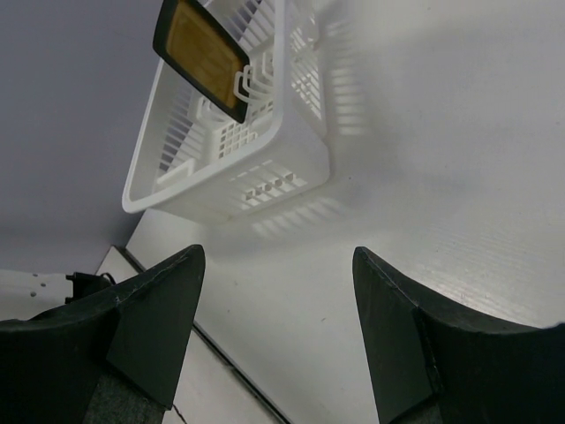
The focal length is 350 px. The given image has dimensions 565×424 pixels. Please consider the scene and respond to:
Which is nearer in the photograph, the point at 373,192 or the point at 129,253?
the point at 373,192

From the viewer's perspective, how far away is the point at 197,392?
1.508ft

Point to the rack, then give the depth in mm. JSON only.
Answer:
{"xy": [291, 168], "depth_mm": 412}

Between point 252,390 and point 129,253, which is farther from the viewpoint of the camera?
point 129,253

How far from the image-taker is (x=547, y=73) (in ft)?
1.12

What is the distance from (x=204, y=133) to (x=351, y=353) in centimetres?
50.8

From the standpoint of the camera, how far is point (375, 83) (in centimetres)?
48.8

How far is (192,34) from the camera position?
0.56 m

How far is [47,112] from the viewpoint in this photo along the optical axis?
0.66 meters

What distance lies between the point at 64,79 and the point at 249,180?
509 millimetres

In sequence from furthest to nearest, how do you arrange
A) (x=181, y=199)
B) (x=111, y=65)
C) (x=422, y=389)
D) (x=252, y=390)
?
(x=111, y=65) > (x=181, y=199) > (x=252, y=390) > (x=422, y=389)

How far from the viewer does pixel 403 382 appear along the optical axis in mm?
82

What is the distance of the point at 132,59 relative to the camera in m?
0.73

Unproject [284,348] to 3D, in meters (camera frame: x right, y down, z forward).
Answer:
(-0.007, 0.164, 0.409)

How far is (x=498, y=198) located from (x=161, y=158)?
1.652 feet

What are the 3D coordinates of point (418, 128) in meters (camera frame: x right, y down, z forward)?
(0.153, -0.097, 0.413)

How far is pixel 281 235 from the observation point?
1.595ft

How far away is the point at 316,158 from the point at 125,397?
1.215 ft
